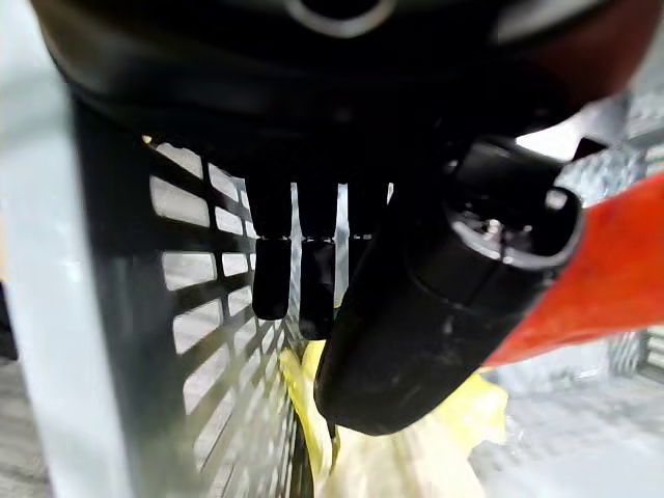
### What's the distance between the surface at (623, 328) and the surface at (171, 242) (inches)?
4.2in

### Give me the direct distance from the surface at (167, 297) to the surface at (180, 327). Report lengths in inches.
0.4in

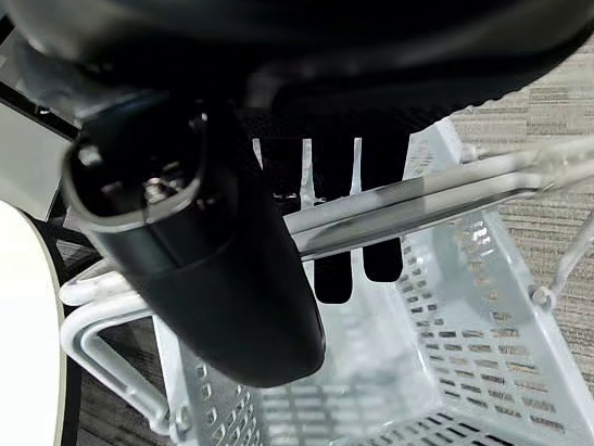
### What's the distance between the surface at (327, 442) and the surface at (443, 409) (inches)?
5.5in

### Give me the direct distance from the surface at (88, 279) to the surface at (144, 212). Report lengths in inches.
3.0in

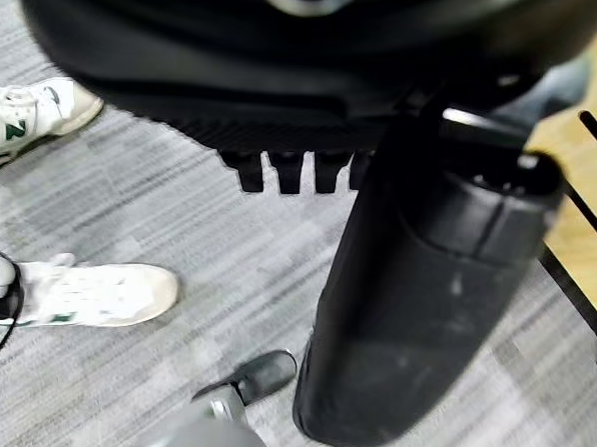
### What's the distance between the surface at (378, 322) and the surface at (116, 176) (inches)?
26.7in

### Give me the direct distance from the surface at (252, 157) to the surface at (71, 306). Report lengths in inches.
19.6in

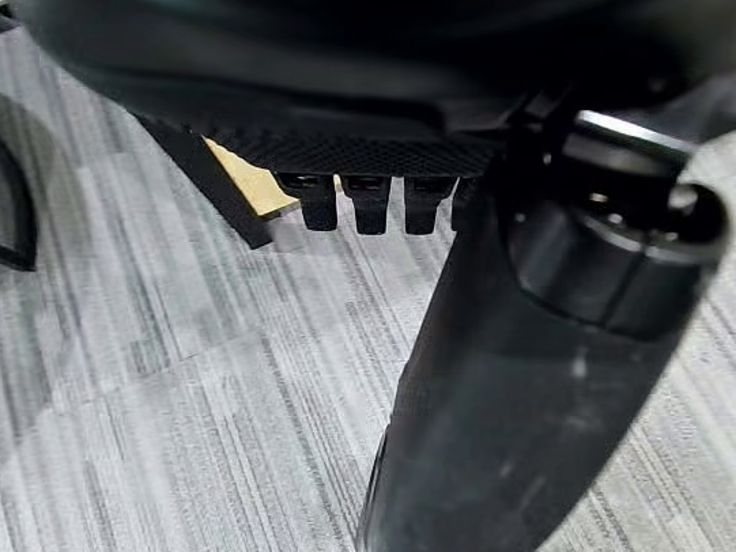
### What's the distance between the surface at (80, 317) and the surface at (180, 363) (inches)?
7.0in

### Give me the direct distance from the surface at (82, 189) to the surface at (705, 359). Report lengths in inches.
40.7in

